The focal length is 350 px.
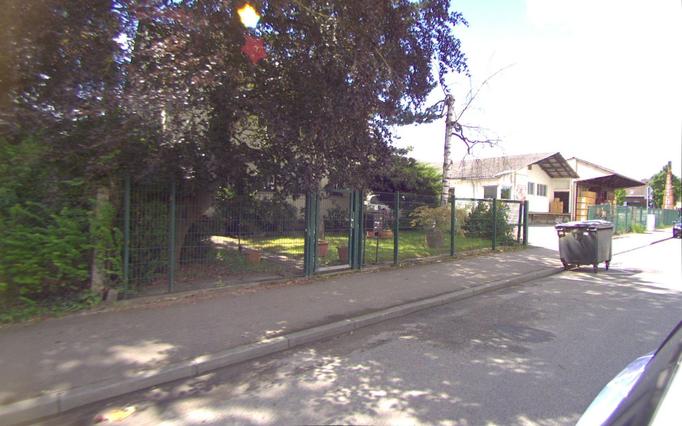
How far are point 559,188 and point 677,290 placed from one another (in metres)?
37.0

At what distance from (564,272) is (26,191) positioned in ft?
36.9

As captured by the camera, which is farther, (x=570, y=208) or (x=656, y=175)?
(x=656, y=175)

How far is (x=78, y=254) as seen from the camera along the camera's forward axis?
4.37 metres

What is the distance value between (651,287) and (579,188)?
41.1 metres

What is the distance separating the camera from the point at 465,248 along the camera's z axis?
36.9 ft

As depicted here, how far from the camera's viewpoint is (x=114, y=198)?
5194 millimetres

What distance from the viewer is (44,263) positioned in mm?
4345

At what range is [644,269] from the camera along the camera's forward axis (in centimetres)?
927

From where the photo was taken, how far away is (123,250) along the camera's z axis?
17.2ft

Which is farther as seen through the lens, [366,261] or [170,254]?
[366,261]

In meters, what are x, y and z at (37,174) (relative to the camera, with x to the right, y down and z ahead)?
(-4.38, -0.48, 5.16)

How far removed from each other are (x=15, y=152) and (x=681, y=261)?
1660 cm

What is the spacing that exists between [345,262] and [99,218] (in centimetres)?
490

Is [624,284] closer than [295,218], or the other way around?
[624,284]

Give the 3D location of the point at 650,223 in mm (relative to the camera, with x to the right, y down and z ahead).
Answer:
(23775, 1095, 26669)

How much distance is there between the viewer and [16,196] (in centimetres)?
487

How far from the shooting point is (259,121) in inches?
191

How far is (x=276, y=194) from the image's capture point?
23.7 ft

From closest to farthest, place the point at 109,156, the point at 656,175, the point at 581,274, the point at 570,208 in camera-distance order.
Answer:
the point at 109,156 → the point at 581,274 → the point at 570,208 → the point at 656,175

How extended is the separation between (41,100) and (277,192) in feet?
12.3

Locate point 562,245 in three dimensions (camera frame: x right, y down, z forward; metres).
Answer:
(6.15, 0.97, 9.59)

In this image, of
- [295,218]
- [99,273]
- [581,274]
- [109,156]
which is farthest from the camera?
[295,218]
